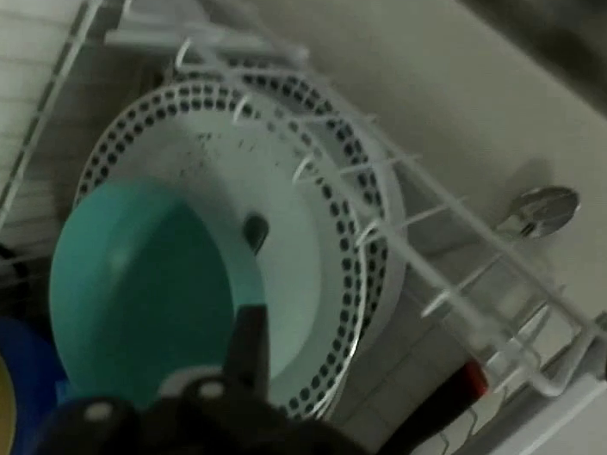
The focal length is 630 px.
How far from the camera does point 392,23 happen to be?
46.3 cm

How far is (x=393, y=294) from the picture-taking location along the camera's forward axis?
457mm

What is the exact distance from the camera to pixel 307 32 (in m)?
0.49

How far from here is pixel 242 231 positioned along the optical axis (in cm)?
43.4

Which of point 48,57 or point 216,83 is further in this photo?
point 48,57

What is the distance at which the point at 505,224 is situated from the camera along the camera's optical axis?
438 mm

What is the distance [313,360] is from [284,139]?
0.15m

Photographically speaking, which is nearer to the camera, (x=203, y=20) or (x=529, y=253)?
(x=529, y=253)

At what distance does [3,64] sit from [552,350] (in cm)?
46.2

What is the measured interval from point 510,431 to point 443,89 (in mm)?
237

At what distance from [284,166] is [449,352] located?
0.629ft

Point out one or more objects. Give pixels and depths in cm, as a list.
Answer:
- white plate (300, 273): 42.7 cm
- bowl (131, 291): 47.5 cm

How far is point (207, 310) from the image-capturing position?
441 millimetres

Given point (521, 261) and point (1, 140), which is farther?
point (1, 140)

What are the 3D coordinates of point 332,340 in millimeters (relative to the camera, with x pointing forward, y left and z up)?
(417, -20, -75)

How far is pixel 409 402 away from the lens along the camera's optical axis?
1.639 ft

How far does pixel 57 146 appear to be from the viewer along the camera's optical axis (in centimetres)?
58.3

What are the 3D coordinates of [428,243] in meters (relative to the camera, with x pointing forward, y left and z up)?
(0.470, -0.093, -0.012)
